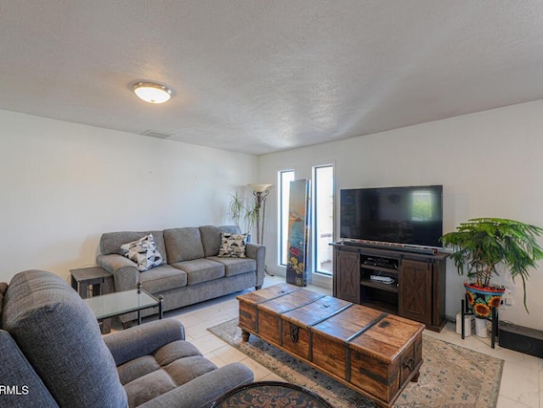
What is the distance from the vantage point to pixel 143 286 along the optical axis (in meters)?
3.00

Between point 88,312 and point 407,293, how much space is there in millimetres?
3146

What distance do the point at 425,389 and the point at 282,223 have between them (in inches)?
140

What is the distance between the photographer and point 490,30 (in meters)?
1.63

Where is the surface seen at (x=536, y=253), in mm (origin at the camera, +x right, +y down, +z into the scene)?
(2430, 455, 2531)

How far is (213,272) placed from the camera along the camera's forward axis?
3609mm

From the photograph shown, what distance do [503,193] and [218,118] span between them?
3235 millimetres

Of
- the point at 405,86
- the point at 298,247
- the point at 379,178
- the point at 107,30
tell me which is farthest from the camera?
the point at 298,247

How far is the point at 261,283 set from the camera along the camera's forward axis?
13.9ft

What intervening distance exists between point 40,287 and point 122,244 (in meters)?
2.81

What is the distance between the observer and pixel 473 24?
1.58 meters

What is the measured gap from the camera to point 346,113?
3043 mm

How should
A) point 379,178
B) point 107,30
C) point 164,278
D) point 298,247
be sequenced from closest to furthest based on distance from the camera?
point 107,30, point 164,278, point 379,178, point 298,247

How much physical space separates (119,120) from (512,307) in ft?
16.0

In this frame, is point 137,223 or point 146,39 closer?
point 146,39

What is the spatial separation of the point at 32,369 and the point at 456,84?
10.3ft

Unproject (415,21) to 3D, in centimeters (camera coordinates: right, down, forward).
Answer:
(82, -103, 155)

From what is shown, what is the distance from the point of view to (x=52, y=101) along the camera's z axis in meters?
2.68

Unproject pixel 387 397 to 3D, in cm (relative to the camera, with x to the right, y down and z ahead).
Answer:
(73, 122, 172)

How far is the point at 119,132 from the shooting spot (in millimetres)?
3789

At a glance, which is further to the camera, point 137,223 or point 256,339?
point 137,223

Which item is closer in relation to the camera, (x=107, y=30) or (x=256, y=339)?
(x=107, y=30)

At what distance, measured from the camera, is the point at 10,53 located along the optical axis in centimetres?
181
